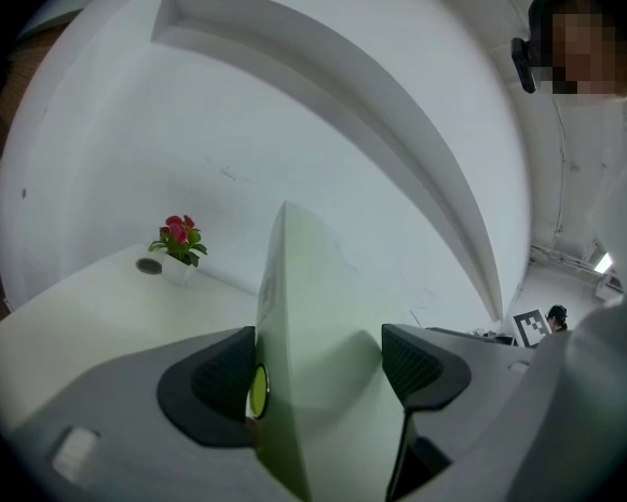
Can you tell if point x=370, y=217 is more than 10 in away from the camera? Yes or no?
Yes.
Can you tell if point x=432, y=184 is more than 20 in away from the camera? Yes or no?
Yes.
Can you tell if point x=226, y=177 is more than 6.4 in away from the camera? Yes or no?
Yes.
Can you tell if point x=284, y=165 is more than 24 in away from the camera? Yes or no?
No.
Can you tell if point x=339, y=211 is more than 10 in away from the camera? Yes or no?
Yes.
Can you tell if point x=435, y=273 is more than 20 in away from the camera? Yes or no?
Yes.
